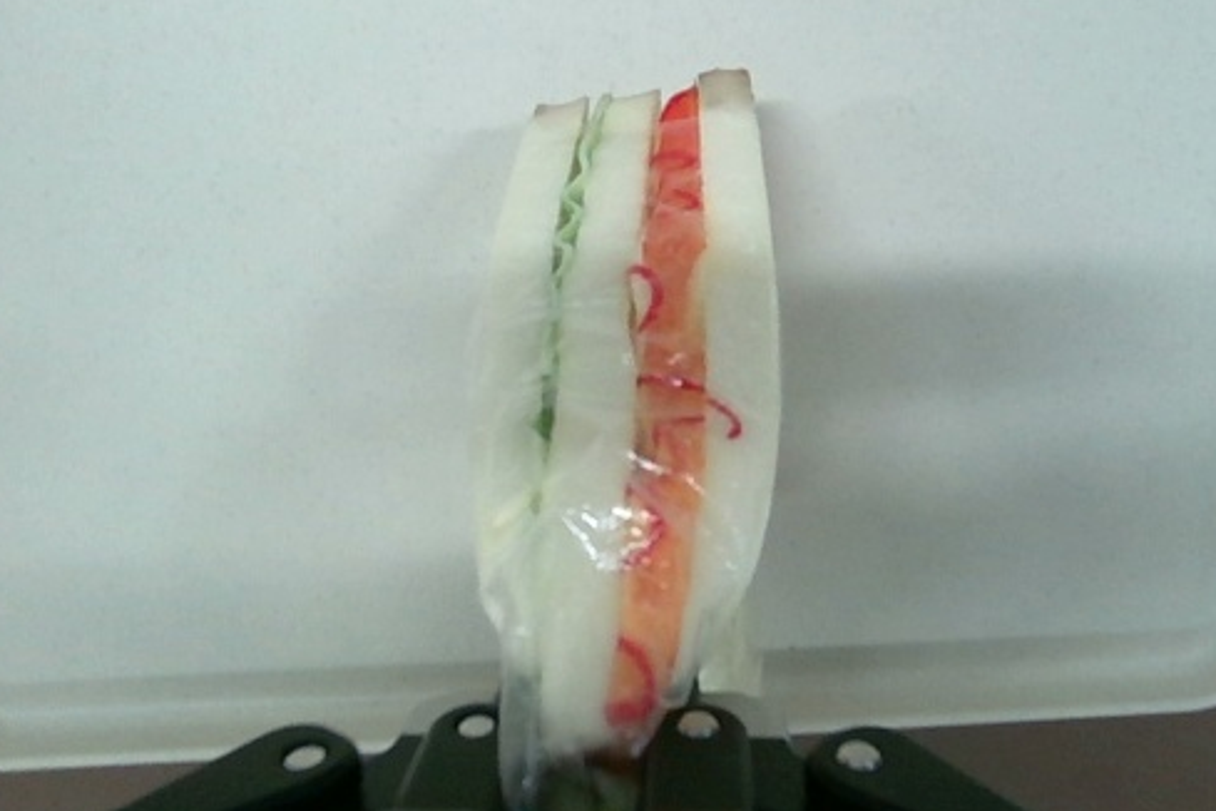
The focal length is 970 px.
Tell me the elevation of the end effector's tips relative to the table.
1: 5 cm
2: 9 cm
2

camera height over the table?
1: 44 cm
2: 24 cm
2

